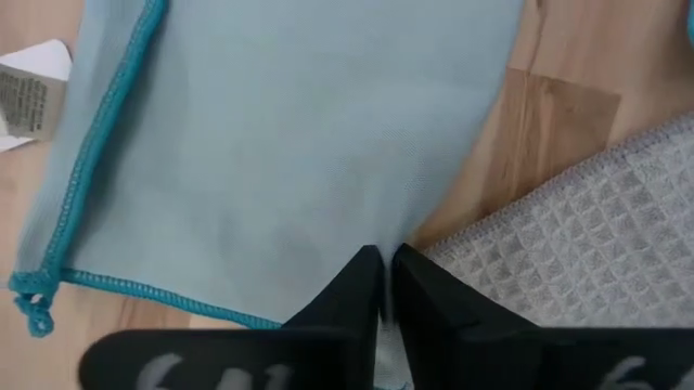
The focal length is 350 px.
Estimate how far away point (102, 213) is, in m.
0.138
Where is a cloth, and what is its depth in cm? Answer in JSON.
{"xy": [271, 158], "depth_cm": 13.0}
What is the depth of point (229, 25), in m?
0.129
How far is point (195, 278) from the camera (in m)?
0.137
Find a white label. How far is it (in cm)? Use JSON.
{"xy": [33, 92], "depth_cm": 13.8}
